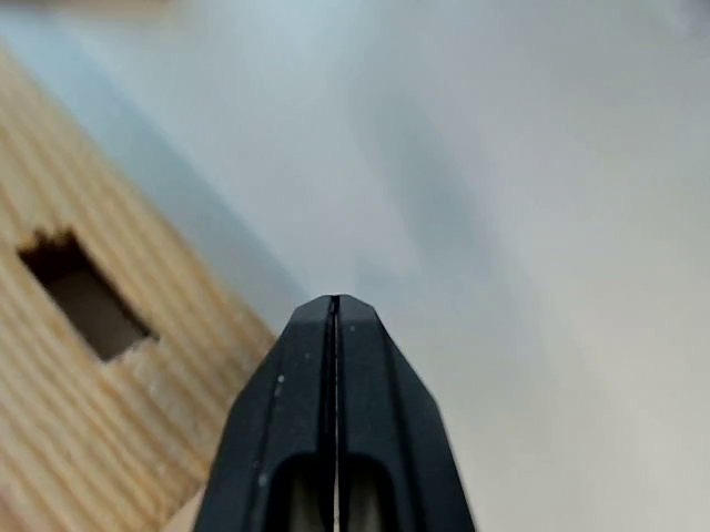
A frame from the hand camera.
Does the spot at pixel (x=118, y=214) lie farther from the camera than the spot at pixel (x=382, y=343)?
Yes

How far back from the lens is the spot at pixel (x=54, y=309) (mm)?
79mm

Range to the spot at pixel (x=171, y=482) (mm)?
77mm

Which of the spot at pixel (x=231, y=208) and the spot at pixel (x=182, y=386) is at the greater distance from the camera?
The spot at pixel (x=231, y=208)

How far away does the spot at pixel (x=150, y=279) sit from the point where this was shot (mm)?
91mm

